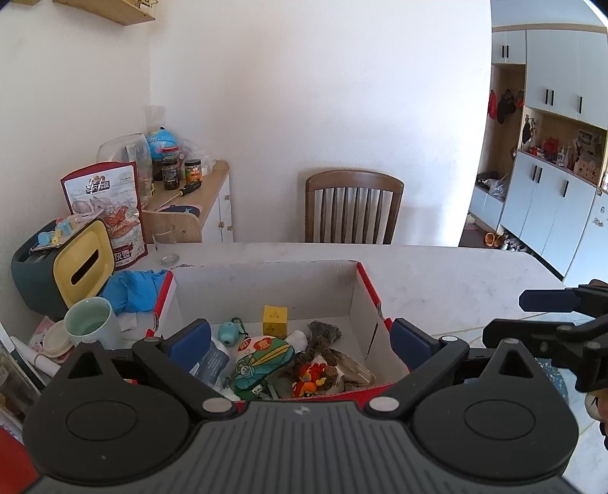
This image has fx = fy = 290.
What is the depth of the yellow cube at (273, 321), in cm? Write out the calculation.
True size ~ 3.1 cm
Edge pixels: (262, 321), (287, 322)
Size in pixels = sqrt((287 - 262)**2 + (322 - 321)**2) = 25 px
Distance from the camera = focal length * true size / size in pixels = 290 * 3.1 / 25 = 36.0 cm
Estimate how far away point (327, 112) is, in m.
1.102
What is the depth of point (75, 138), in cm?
53.1
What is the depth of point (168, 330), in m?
0.332
